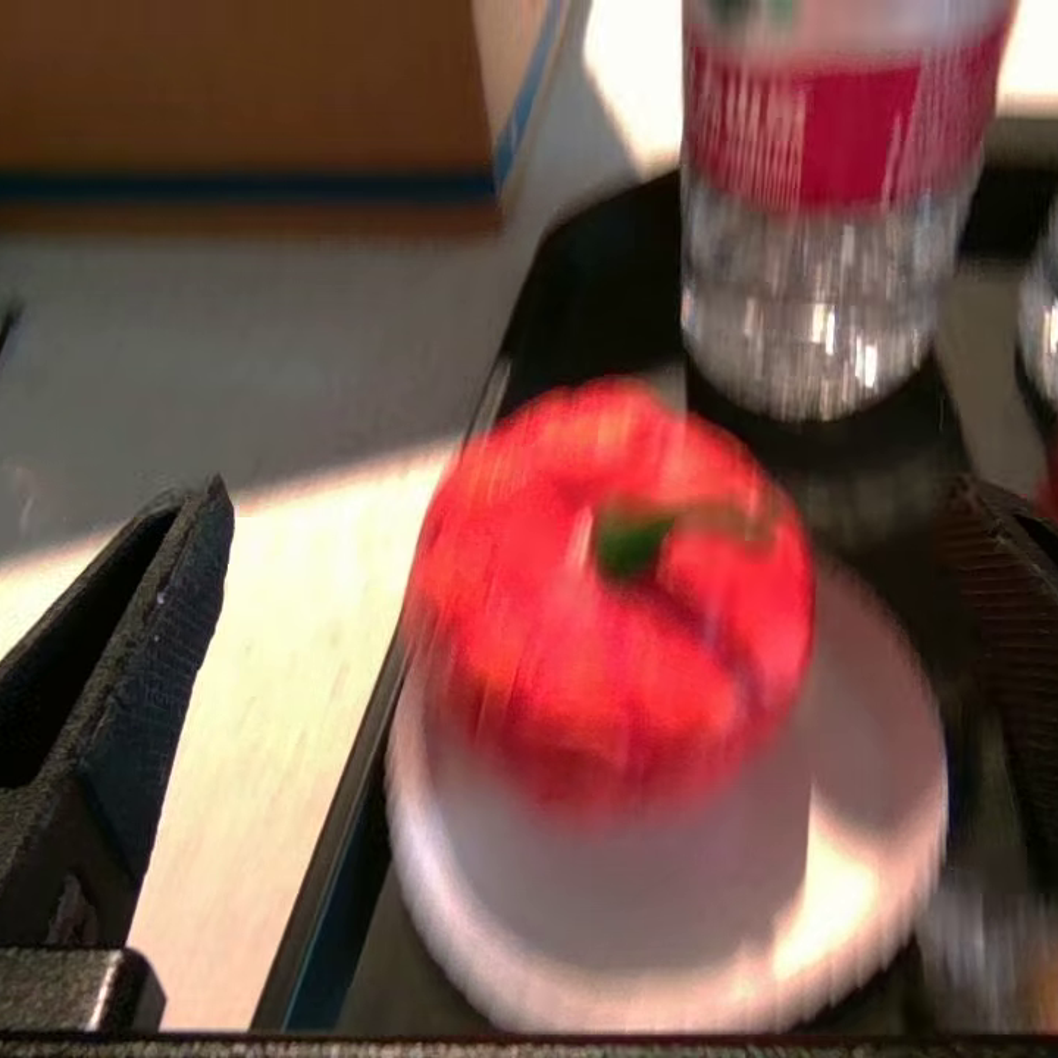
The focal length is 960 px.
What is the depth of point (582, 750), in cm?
15.3
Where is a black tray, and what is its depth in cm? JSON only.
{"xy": [872, 472], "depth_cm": 23.8}
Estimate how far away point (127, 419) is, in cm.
28.6
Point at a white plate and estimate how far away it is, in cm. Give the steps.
Pixel: (703, 920)
Edge pixels: (409, 908), (944, 753)
Size in pixels = √((944 − 409)² + (908 − 753)²) = 557 px
Actual size ≈ 10.9 cm
Distance = focal length × actual size / size in pixels = 960 × 10.9 / 557 = 18.8 cm
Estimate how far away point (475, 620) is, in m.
0.160
